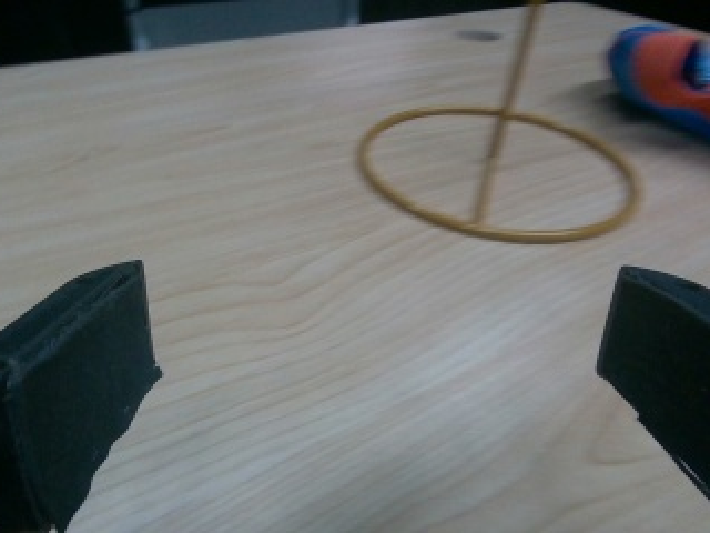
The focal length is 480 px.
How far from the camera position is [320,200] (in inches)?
10.01

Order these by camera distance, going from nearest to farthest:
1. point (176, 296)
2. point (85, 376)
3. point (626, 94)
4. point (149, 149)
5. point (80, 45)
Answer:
point (85, 376) → point (176, 296) → point (149, 149) → point (626, 94) → point (80, 45)

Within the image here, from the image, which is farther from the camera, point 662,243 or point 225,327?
point 662,243

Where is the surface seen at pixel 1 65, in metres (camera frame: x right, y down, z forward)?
(-1.145, -0.649, 1.487)

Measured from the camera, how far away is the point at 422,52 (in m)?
0.468

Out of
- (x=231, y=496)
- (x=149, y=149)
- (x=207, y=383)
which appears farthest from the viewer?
(x=149, y=149)

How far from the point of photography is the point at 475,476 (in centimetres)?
14.2

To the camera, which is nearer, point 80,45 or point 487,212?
point 487,212

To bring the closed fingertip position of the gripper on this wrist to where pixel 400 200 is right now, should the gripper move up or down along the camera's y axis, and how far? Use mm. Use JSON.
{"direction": "up", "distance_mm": 41}

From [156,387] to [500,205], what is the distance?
18.8cm

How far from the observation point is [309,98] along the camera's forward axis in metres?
0.364

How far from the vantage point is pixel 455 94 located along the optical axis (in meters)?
0.385

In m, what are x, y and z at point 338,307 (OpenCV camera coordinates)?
(-0.007, 0.016, 0.193)

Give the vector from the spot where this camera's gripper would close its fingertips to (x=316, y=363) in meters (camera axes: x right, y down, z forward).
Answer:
(-0.018, 0.027, 0.057)

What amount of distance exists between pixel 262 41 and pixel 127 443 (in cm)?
43.9

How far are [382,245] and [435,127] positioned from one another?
5.61 inches

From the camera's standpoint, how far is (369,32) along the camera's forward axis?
1.699ft

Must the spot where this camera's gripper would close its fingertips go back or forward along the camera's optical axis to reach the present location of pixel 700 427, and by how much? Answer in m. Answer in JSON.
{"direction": "back", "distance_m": 0.039}

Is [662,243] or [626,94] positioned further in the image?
[626,94]

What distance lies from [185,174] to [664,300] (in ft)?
0.806

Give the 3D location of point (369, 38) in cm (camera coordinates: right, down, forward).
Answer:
(1.4, -23.5, 49.8)

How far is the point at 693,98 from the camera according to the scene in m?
0.310

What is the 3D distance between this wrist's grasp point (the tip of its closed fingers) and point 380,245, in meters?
0.114

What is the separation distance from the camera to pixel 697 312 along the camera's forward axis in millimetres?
75

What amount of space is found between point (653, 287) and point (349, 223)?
0.545 feet

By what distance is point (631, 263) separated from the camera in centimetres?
22.5

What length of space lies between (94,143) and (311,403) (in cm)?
23.7
